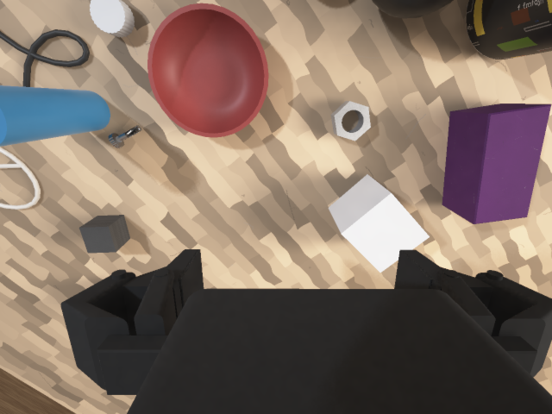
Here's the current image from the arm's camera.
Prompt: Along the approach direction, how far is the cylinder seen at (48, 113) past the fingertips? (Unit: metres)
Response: About 0.053 metres.

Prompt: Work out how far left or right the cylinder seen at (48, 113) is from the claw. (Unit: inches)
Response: For the cylinder seen at (48, 113): 5.6 inches to the left.

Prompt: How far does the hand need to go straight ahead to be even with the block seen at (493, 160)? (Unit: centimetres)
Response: It's 7.7 centimetres.

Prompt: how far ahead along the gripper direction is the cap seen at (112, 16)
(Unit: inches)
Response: Approx. 3.7 inches.

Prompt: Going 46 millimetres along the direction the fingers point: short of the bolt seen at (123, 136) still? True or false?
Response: true

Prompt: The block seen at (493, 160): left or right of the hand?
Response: Going by the photo, right.

